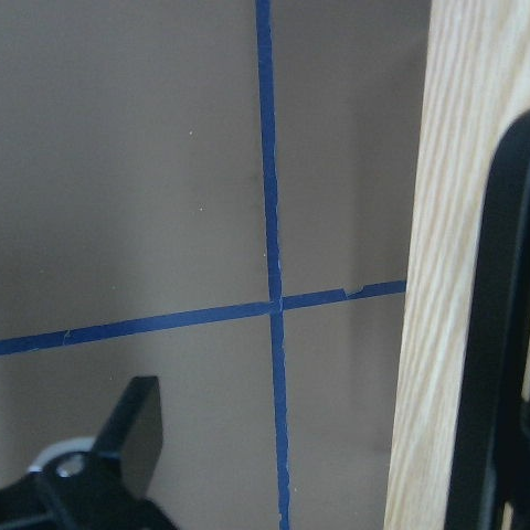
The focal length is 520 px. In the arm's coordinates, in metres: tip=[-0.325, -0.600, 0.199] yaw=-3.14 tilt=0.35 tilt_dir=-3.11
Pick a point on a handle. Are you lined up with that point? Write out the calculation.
Handle: pixel (507, 332)
Spot straight below the gripper: (201, 268)
Offset right in the image ≈ 0.026 m
Offset up in the image ≈ 0.030 m (measured in the arm's xy plane; from this camera angle, the point appears below the landing spot)
Image right, in the arm's axes = (cos(yaw), sin(yaw)) = (cos(-3.14), sin(-3.14)) = (-1.000, -0.002)
Image up, in the arm's axes = (-sin(yaw), cos(yaw)) = (0.002, -1.000)
Move = offset right * image right + offset up * image up = 0.026 * (-1.000, -0.002) + 0.030 * (0.002, -1.000) = (-0.026, -0.030) m
Goal = tip + move = (-0.325, -0.600) + (-0.026, -0.030) = (-0.351, -0.630) m
Length of the move = sqrt((-0.026)^2 + (-0.030)^2) = 0.040 m
Lined up (within 0.02 m)? 0.040 >= 0.02, so no
